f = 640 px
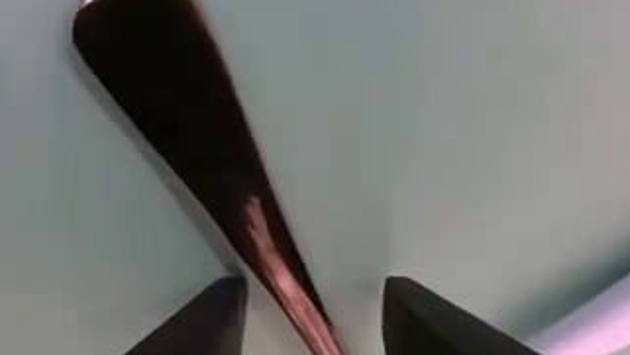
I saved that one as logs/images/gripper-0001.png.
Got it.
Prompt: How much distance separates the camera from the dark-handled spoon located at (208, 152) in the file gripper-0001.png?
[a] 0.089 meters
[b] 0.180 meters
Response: a

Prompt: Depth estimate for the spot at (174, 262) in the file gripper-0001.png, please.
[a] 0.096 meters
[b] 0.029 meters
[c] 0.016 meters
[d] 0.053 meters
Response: a

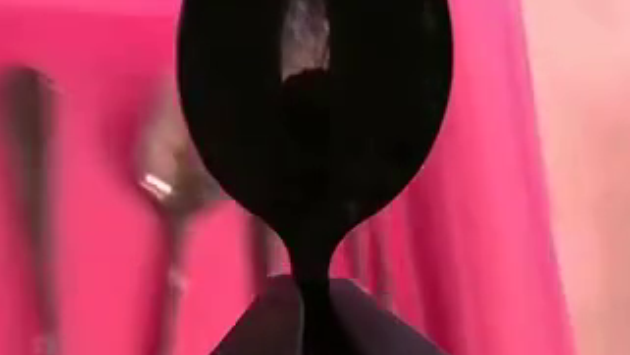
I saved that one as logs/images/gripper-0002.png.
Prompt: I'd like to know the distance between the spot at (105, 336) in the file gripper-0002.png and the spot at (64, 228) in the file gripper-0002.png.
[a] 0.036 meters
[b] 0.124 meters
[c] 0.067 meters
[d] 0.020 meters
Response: a

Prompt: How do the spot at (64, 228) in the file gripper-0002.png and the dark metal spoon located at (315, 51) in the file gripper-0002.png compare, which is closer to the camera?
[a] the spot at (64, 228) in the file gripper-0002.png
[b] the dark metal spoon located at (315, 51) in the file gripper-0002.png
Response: b

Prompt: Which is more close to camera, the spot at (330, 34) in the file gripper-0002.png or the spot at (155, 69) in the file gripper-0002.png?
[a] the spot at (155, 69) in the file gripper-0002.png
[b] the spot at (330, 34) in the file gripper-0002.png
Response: b

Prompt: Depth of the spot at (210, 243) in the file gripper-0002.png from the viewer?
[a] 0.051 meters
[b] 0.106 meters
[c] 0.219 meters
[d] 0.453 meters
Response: c

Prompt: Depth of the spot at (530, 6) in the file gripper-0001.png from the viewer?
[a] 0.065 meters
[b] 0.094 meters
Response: b

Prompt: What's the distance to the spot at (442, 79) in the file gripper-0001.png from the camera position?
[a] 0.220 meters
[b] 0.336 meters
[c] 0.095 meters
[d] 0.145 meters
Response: c

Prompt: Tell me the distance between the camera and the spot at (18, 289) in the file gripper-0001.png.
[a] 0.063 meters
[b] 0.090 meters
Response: b

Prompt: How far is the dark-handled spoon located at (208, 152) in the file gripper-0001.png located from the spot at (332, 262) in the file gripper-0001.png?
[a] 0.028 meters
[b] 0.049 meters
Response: a

